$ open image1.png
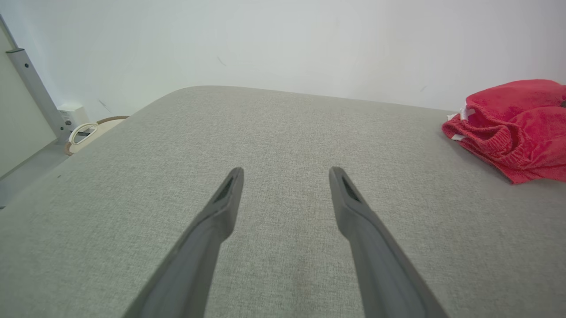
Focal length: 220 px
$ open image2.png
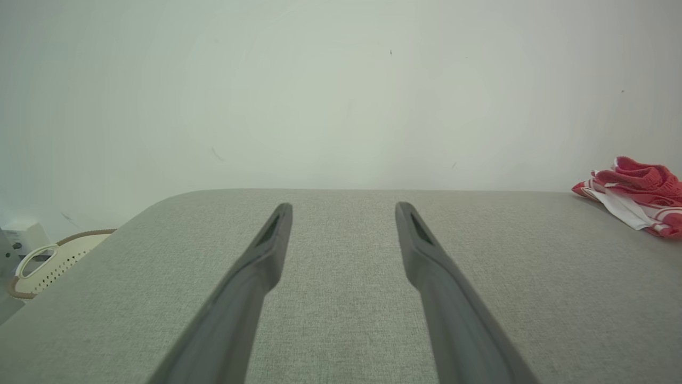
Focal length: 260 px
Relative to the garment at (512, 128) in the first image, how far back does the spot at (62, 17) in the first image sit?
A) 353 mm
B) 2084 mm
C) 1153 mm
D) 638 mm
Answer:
A
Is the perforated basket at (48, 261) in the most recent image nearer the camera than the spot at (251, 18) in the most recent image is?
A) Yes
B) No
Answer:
B
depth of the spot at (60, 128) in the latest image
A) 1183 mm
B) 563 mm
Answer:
B
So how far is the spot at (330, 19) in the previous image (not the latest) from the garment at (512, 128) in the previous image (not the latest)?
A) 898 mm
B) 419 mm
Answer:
B
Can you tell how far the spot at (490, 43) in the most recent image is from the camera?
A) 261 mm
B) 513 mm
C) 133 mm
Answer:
B
